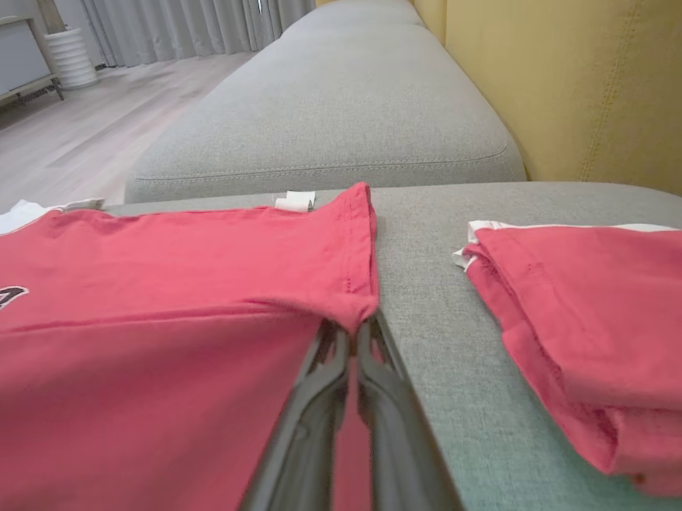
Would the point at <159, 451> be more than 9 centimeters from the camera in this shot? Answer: yes
